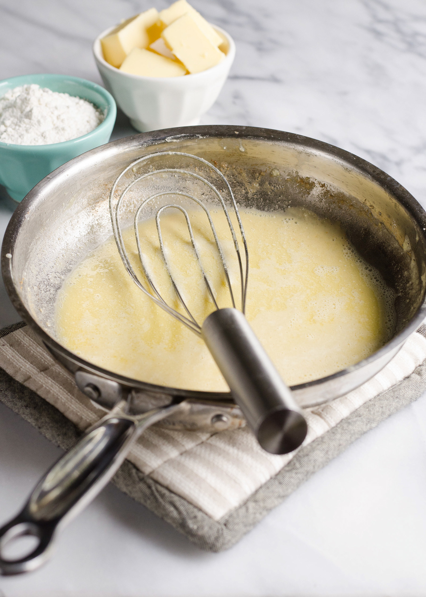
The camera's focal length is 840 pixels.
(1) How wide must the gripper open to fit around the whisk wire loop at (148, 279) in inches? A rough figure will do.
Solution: The whisk wire loop at (148, 279) is roughly 3 inches across.
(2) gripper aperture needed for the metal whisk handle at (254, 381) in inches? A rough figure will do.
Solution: The metal whisk handle at (254, 381) measures 1 inch across.
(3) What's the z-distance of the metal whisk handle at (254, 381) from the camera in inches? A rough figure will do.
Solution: The camera sees the metal whisk handle at (254, 381) at a depth of 16 inches.
